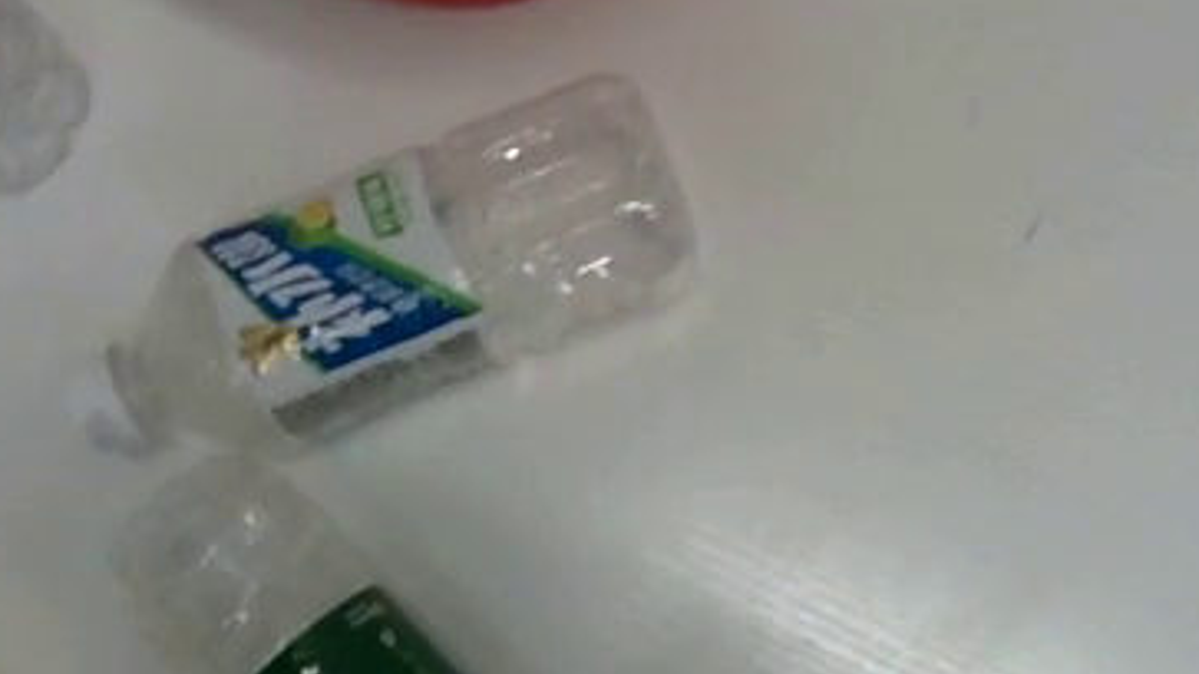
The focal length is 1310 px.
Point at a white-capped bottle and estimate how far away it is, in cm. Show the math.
Location: (447, 262)
Opposite edges: (74, 412), (672, 173)
Apparent size = √((672 − 74)² + (412 − 173)²) = 644 px
Physical size ≈ 19.4 cm
Distance from the camera = focal length × physical size / apparent size = 1310 × 19.4 / 644 = 39.5 cm
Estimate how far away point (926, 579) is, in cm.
42.6
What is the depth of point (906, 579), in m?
0.427
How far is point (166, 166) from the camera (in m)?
0.442
